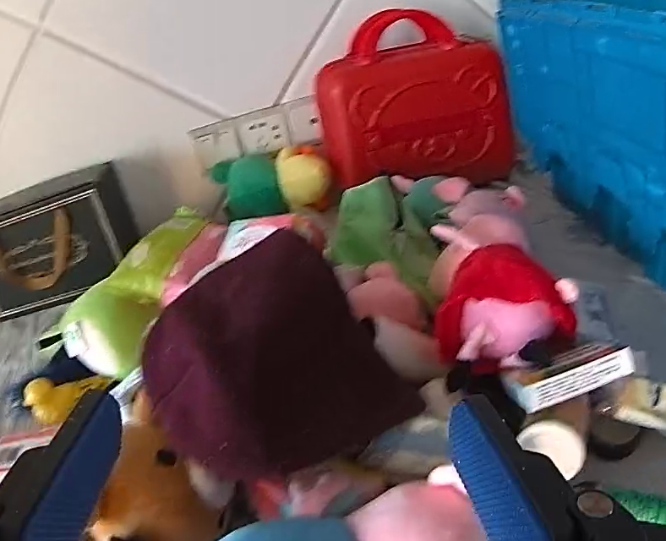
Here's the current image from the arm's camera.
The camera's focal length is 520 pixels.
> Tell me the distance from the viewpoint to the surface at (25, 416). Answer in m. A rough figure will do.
0.54 m
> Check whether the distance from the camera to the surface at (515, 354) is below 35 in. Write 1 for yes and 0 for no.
1
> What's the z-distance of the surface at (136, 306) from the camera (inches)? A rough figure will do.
20 in
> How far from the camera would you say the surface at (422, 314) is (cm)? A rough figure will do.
49 cm
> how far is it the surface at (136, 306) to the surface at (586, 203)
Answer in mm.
519 mm
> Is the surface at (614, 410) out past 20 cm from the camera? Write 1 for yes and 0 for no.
1
